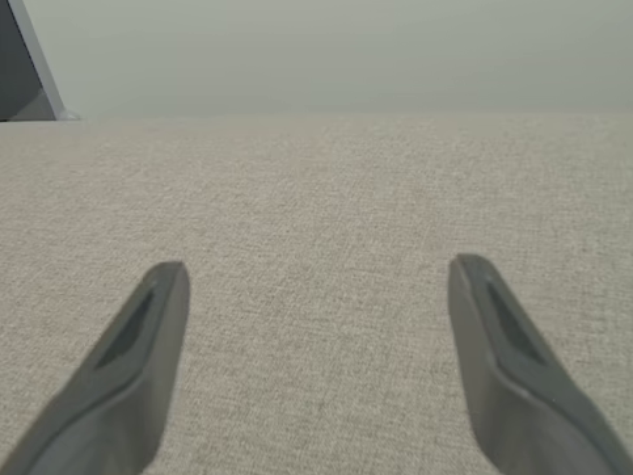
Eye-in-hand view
Question: Camera distance of point (463, 70) in centimetres?
Answer: 68.3 cm

Question: How far away does point (400, 214) sit from the point where this was shot in centimetres?
Answer: 28.4 cm

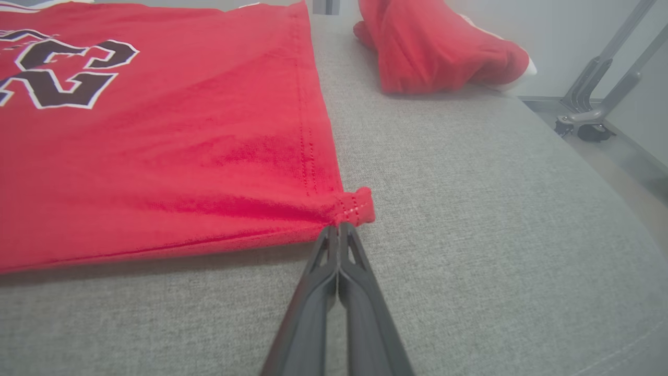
Question: Camera distance of point (547, 205) in centimetres?
Answer: 15.7 cm

Question: How far away does the metal stand @ (618, 95) sit from the point where this was shot in centimetres?
Answer: 79.5 cm

